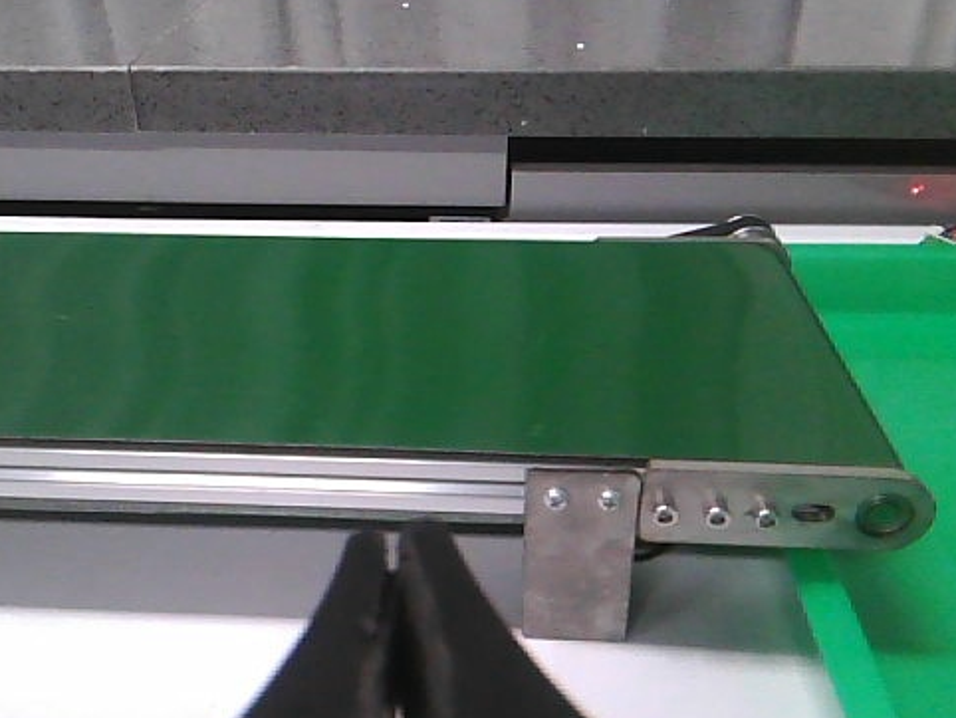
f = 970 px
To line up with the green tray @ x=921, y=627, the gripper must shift right.
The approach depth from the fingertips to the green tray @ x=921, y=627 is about 16.9 cm.
